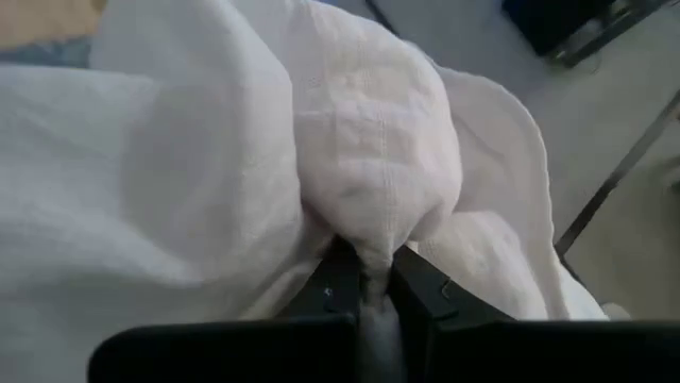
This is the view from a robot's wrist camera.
[request] Depth to the white garment @ <366, 250>, please. Measure in mm. Number only.
[reply] 89
[request] Depth of the spot at pixel <413, 242> from the viewer, in mm? Number only.
[reply] 113
[request] Please tell me the depth of the spot at pixel <395, 86> as seen from the camera. Measure in mm. Number only.
[reply] 114
[request] how far the white garment @ <366, 250> from the spot at pixel <413, 242>
Measure in mm. Number only.
[reply] 29
